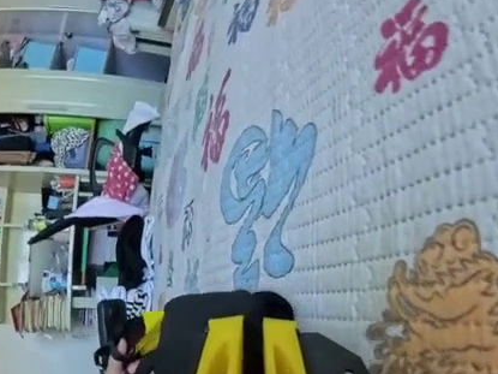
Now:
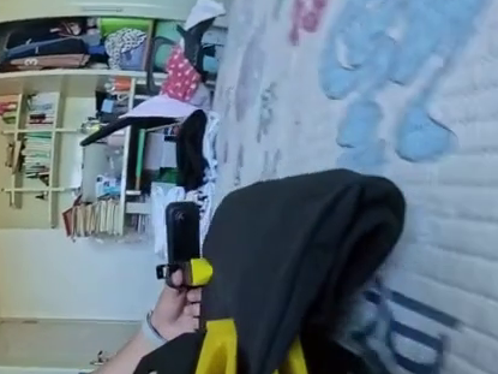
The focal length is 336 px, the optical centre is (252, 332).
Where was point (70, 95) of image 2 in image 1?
[17, 191]
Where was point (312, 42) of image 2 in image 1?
[216, 172]
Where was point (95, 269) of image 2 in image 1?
[44, 365]
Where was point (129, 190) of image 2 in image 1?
[75, 285]
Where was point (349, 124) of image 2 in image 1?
[238, 246]
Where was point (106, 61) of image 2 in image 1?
[51, 159]
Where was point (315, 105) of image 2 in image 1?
[218, 227]
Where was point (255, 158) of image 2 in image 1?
[181, 263]
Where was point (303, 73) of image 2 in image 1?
[210, 198]
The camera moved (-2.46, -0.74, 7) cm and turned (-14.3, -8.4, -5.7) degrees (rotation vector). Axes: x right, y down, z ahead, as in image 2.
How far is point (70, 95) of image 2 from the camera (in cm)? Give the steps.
Same point in image 1: (17, 191)
Lens distortion: too large to triangulate
Depth ≈ 226.4 cm
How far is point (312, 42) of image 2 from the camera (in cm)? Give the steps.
Same point in image 1: (216, 172)
Lens distortion: too large to triangulate
Depth ≈ 23.6 cm
